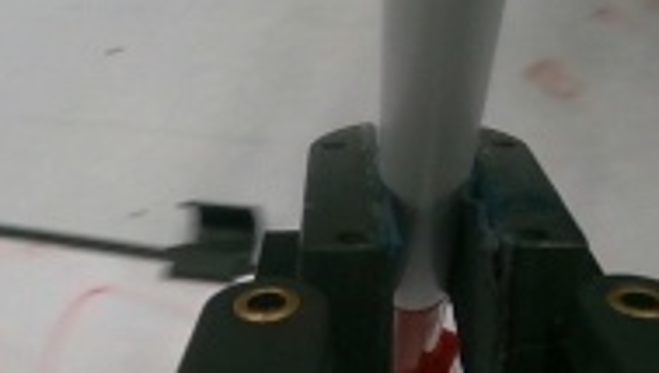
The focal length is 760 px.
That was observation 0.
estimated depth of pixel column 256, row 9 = 22.1 cm.
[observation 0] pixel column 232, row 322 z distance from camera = 7.2 cm.
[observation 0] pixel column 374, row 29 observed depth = 20.8 cm.
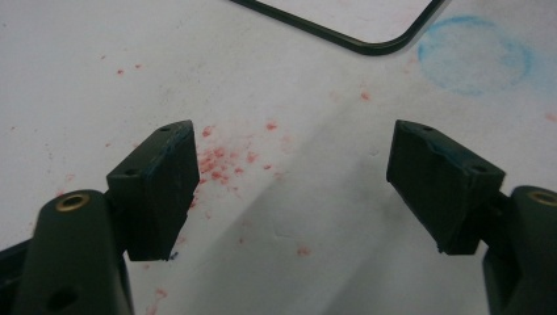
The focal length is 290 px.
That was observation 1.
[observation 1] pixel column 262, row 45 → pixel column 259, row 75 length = 2.2 cm.
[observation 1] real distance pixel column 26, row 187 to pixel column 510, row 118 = 23.1 cm.
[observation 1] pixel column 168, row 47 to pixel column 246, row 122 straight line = 8.3 cm.
